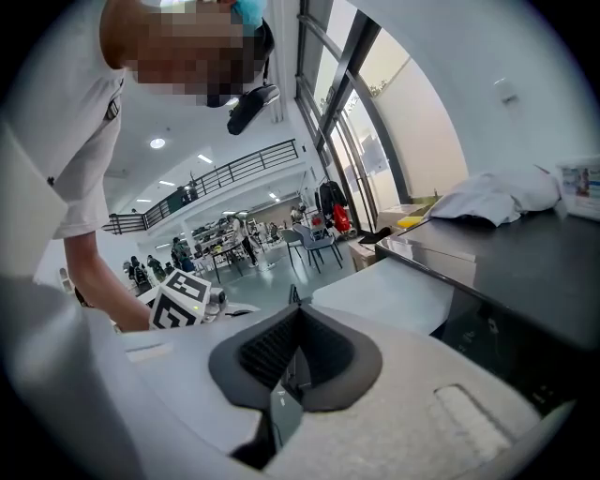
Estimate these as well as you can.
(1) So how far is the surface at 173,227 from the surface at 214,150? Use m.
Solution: 3.32
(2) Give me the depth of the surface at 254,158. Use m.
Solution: 4.37
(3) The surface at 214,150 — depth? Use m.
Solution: 4.28
